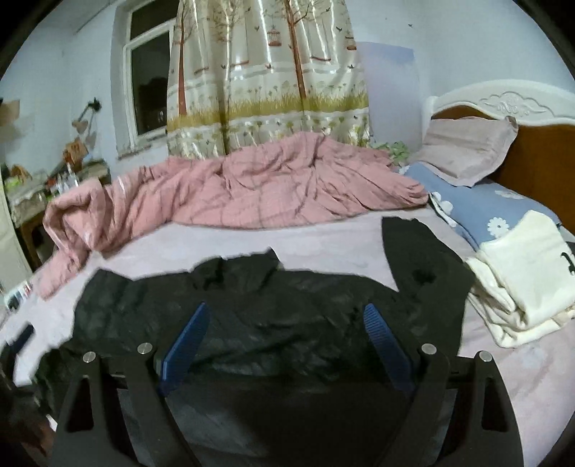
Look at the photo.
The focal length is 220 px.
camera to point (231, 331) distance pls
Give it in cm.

Maybe 24.7 cm.

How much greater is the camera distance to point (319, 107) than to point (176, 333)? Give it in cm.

95.1 cm more distance.

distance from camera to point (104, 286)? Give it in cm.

Its depth is about 29.3 cm.

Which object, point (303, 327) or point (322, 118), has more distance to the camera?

Point (322, 118) is further away.

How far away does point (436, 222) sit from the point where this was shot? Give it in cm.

49.9 cm.

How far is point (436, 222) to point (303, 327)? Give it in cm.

approx 49.5 cm

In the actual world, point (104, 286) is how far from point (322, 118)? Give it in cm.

Close to 119.7 cm.

